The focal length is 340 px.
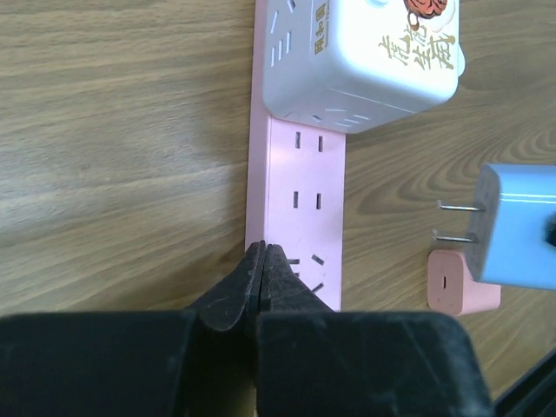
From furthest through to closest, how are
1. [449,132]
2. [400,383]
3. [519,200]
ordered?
[449,132] → [519,200] → [400,383]

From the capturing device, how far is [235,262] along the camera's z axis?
0.566 feet

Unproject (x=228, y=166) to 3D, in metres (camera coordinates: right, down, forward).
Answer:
(-0.026, -0.024, 0.171)

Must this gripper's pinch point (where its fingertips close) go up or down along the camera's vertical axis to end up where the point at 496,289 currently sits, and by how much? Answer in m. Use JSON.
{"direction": "down", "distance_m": 0.035}

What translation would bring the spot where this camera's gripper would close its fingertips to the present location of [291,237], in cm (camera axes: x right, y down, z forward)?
(1.1, -0.5, 0.7)

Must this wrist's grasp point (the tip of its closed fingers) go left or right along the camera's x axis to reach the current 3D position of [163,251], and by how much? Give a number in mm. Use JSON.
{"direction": "left", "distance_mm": 48}

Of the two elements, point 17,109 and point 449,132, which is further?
point 449,132

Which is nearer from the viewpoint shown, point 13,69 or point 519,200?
point 519,200

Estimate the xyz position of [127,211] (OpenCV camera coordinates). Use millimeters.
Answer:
(-68, -1, 150)

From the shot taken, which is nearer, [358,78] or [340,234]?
[358,78]

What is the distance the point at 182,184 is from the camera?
6.33 inches

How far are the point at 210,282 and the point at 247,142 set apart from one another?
0.240 ft

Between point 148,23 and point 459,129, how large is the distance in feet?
0.726

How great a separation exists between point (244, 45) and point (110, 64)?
0.066 metres

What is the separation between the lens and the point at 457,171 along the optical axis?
0.830 ft

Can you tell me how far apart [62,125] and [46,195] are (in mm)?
30

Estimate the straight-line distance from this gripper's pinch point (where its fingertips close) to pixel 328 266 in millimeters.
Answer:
35

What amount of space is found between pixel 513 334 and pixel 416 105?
0.259 m

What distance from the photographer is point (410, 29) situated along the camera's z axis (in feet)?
0.366

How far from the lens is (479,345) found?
0.263 m

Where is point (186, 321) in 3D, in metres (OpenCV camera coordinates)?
(-0.010, 0.012, 0.037)

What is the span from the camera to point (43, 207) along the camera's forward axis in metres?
0.135

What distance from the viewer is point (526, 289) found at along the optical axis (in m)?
0.294

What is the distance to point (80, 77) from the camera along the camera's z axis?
142 mm

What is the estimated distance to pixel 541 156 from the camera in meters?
0.308

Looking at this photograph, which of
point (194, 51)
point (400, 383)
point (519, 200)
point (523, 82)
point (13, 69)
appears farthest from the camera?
point (523, 82)

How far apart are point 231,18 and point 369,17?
94 mm
